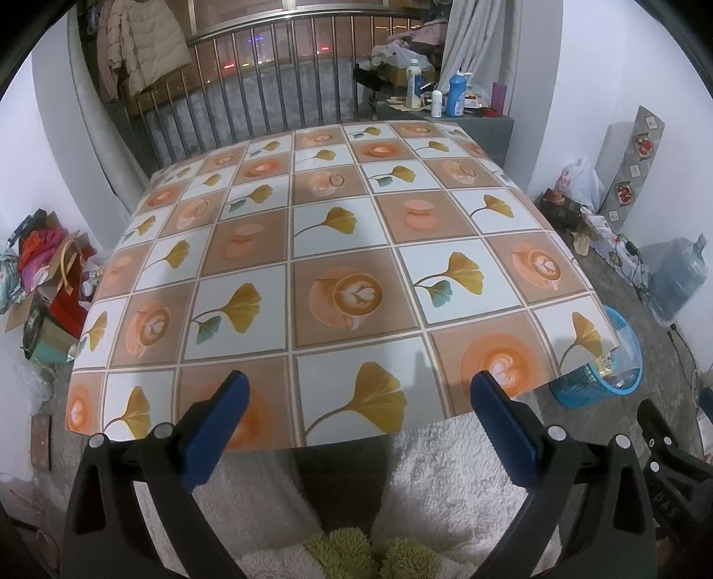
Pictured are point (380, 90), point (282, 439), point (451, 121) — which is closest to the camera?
point (282, 439)

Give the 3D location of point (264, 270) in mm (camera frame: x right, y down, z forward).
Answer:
(-86, -30, 248)

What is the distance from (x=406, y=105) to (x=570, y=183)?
91.7 cm

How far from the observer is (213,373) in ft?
0.606

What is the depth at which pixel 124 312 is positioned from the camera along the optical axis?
0.221 meters

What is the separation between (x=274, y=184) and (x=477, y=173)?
29.8cm

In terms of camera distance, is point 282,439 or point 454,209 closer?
point 282,439

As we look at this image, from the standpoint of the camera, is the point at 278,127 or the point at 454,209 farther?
the point at 278,127

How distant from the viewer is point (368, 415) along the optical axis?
0.545 ft

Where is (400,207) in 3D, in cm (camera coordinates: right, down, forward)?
(5.1, -11.0, 30.1)

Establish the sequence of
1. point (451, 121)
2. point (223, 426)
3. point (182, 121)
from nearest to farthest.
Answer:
point (223, 426), point (451, 121), point (182, 121)

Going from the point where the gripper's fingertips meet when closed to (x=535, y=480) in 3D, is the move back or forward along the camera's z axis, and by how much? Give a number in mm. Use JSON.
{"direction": "back", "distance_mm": 79}

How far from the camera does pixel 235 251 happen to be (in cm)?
26.7

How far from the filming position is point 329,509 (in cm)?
22.1

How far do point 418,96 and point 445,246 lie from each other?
0.928 meters

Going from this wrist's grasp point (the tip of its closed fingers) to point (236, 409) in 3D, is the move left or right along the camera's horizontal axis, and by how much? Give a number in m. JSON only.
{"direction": "left", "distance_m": 0.047}

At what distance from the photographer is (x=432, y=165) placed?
36.8 cm

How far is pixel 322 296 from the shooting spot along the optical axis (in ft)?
0.743

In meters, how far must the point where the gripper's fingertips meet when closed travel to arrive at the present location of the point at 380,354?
0.064

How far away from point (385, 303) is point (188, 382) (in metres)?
0.171

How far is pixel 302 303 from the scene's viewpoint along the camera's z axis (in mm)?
223

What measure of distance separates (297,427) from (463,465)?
15.0 centimetres

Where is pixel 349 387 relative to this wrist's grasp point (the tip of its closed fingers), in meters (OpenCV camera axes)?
(-0.004, 0.022, 0.048)

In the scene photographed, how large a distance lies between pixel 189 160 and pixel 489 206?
0.616 m

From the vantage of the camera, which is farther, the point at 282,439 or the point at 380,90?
the point at 380,90

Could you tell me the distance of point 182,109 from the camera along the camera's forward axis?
1.452 metres

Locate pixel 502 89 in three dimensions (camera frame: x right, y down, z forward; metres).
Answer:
(0.640, -0.936, 0.804)
